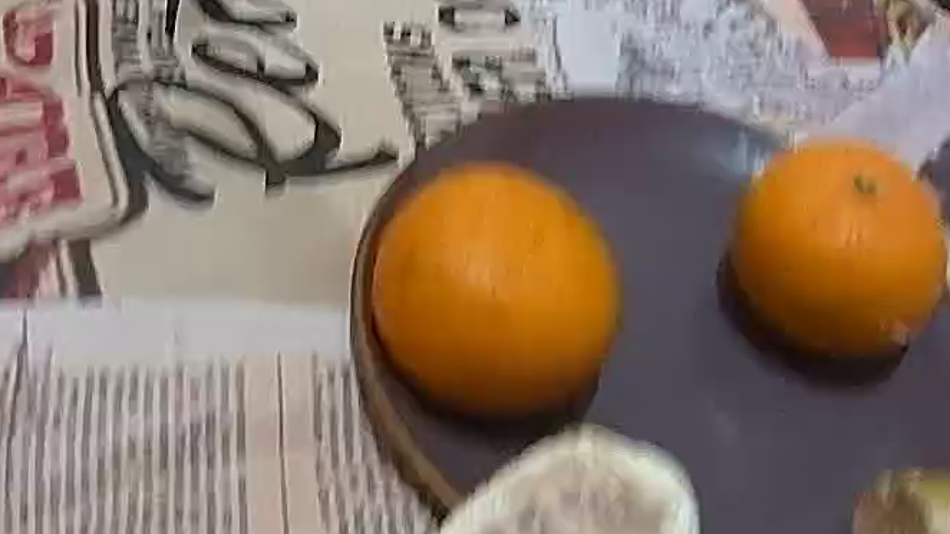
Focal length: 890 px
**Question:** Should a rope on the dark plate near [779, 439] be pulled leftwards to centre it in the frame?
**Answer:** yes

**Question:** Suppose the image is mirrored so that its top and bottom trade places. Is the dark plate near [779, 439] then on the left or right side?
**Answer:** right

